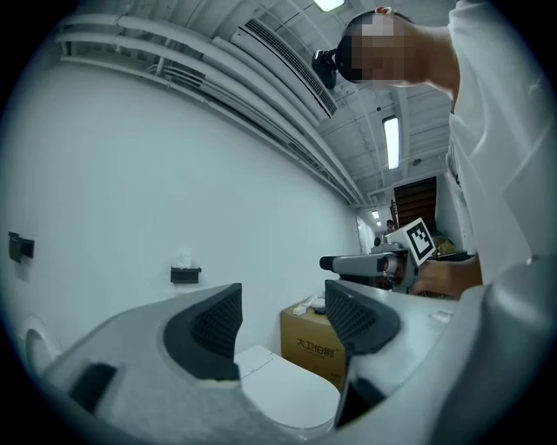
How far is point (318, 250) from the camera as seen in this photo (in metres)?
1.935

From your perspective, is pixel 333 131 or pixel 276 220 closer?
pixel 276 220

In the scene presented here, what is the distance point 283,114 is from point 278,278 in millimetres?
1849

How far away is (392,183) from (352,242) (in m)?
2.002

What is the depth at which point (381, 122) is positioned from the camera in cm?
140.8

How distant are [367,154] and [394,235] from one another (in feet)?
9.044

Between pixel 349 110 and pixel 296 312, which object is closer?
pixel 296 312

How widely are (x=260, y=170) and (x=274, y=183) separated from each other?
0.225 meters

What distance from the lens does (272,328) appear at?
3.546 feet

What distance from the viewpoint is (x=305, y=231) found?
5.817 ft

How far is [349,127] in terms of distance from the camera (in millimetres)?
1620

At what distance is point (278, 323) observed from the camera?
1145 mm

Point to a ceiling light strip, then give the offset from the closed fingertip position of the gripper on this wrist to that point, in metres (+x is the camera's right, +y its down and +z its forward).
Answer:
(391, 141), offset (1.532, -1.180, 1.213)

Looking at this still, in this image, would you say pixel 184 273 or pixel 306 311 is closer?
pixel 184 273

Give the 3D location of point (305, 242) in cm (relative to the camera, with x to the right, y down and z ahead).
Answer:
(34.9, 28.2, 174.0)

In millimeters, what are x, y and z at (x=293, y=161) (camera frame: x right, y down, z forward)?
(211, -948, 1922)

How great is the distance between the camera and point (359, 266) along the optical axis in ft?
0.533

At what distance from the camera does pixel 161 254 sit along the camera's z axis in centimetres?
62.9
